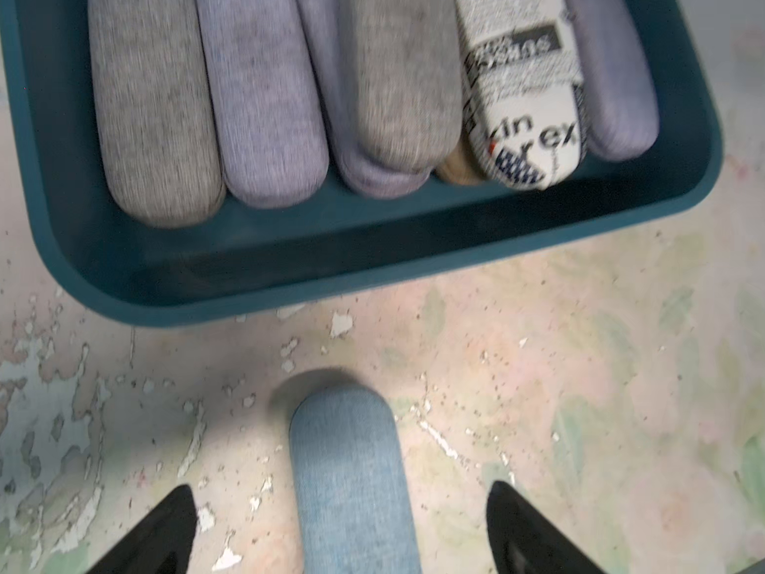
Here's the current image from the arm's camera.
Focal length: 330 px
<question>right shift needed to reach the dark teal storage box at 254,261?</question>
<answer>nope</answer>
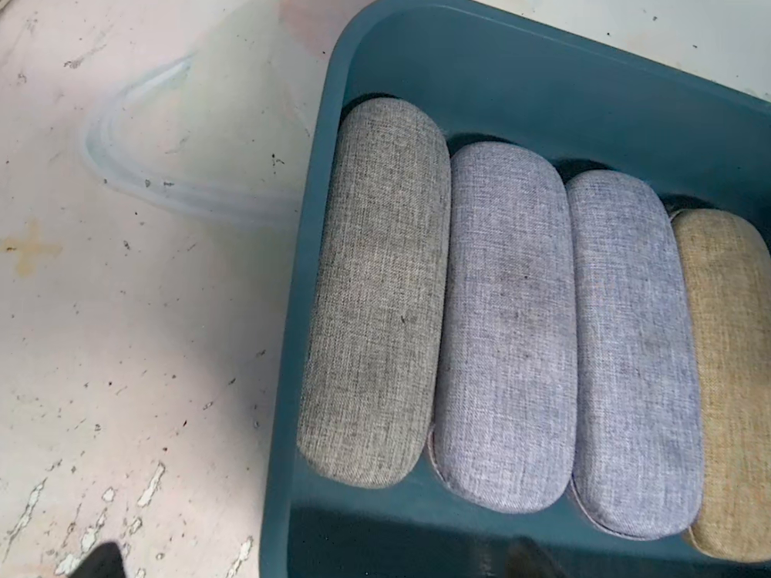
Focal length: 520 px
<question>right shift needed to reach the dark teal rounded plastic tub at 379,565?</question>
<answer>yep</answer>
